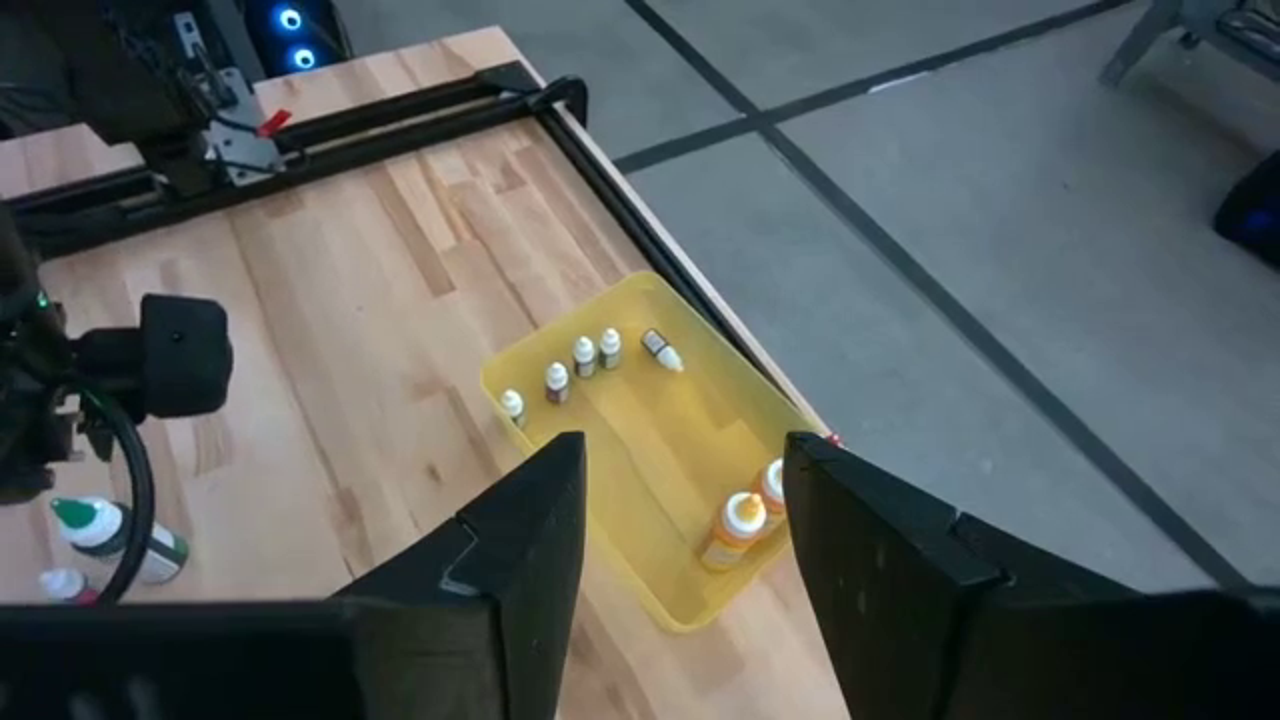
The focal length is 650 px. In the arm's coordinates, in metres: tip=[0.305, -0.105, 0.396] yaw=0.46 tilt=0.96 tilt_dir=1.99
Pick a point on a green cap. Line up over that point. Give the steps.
Green cap: at (73, 511)
Going straight down, the gripper lands at: (621, 718)
Offset right in the picture ≈ -0.329 m
Offset up in the picture ≈ 0.093 m
Picture right, in the arm's axes = (cos(yaw), sin(yaw)) = (cos(0.46), sin(0.46)) = (0.896, 0.444)
Picture up, in the arm's axes = (-sin(yaw), cos(yaw)) = (-0.444, 0.896)
Move = offset right × picture right + offset up × picture up = -0.329 × (0.896, 0.444) + 0.093 × (-0.444, 0.896) = (-0.336, -0.063) m
Goal = tip + move = (0.305, -0.105) + (-0.336, -0.063) = (-0.031, -0.168) m
Length of the move = √((-0.336)² + (-0.063)²) = 0.342 m
Lined up before the move (within 0.02 m)? 0.342 ≥ 0.02, so no
